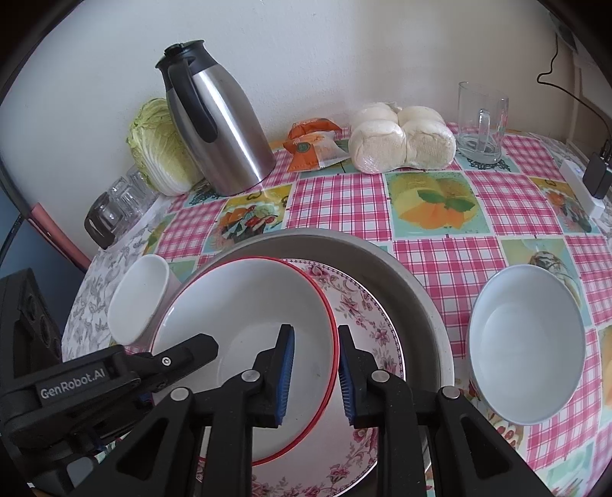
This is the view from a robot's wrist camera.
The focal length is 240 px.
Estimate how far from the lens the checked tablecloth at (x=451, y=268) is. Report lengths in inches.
7.7
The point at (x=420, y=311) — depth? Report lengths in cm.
12.8
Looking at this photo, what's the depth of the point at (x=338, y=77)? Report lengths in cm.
34.2
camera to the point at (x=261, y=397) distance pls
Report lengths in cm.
7.0
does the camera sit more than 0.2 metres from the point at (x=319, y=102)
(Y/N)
Y.
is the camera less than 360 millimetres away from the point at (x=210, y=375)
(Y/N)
Y.
